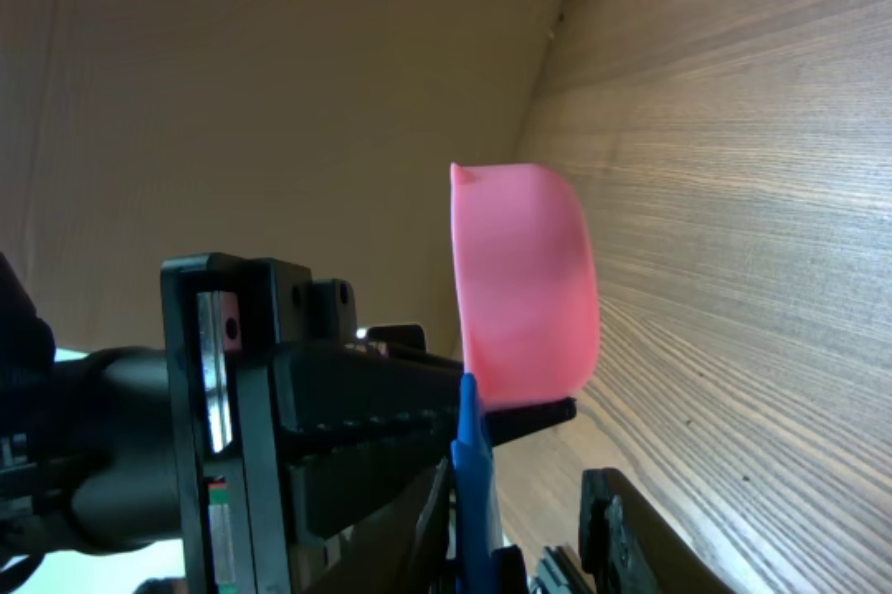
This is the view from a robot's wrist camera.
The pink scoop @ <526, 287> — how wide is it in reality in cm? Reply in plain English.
Probably around 3.4 centimeters.

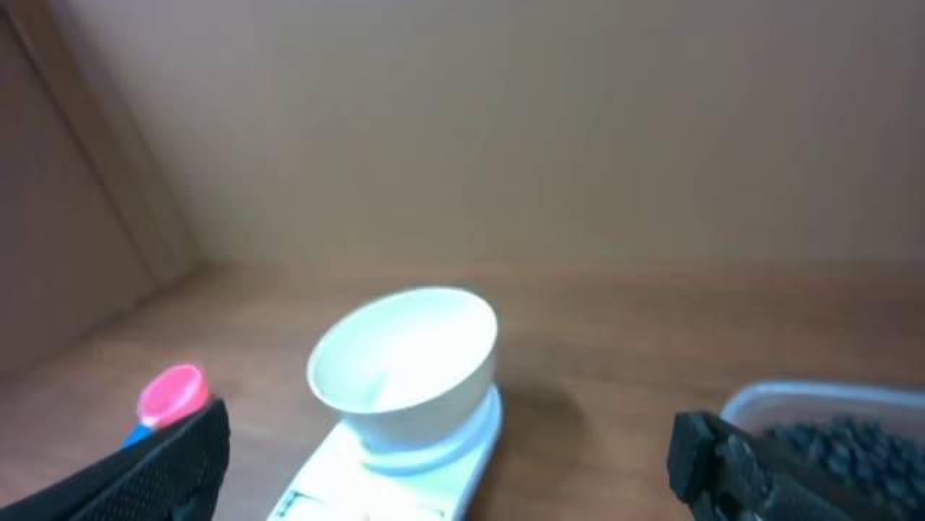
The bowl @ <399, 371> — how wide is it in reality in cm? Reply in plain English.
Probably around 16.4 centimeters.

